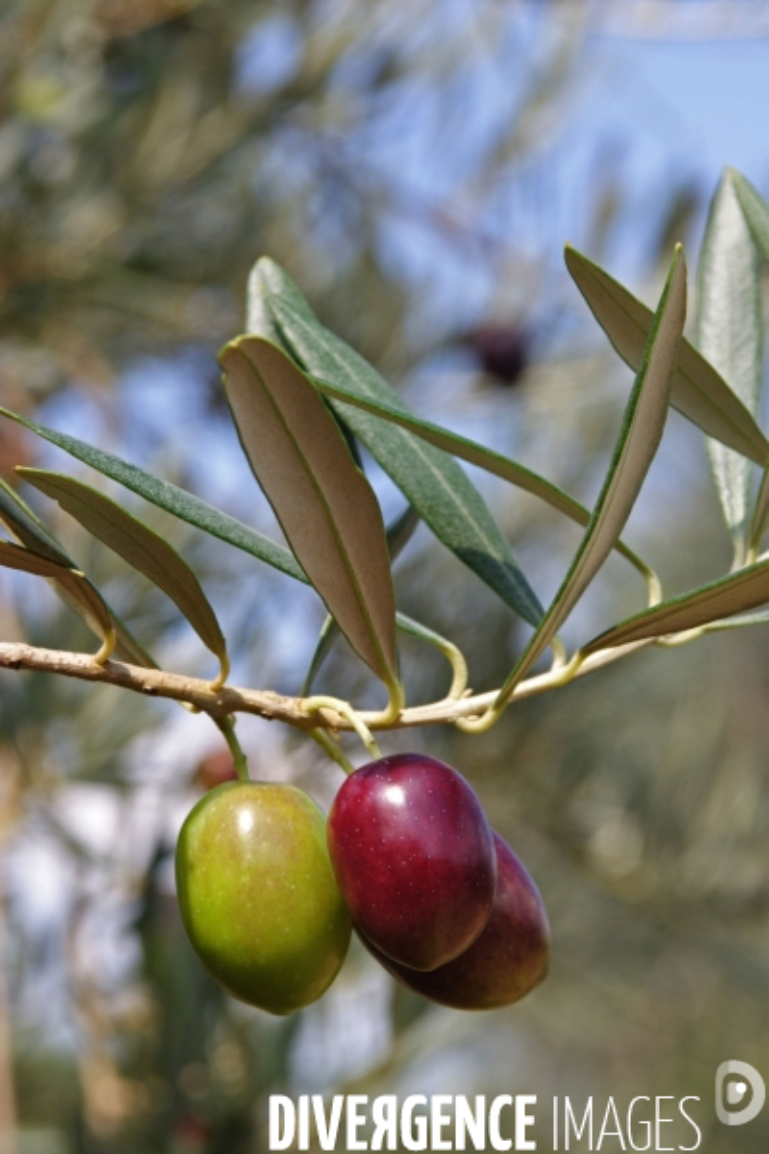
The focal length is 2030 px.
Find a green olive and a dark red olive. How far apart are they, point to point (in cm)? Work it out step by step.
Green olive: at (262, 895), depth ≈ 21.1 cm
Dark red olive: at (414, 858), depth ≈ 20.2 cm
Offset across the image ≈ 1.6 cm
Depth offset = 21.1 - 20.2 = 0.9 cm
Straight-line distance = √(offset across the image² + depth offset²) = √(1.6² + 0.9²) = 1.8 cm
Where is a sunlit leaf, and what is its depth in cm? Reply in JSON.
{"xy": [621, 464], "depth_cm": 19.9}
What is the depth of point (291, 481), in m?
0.202
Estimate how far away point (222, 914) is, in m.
0.212
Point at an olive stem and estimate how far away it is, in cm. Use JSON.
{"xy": [347, 716], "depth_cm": 20.9}
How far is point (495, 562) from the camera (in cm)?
25.0
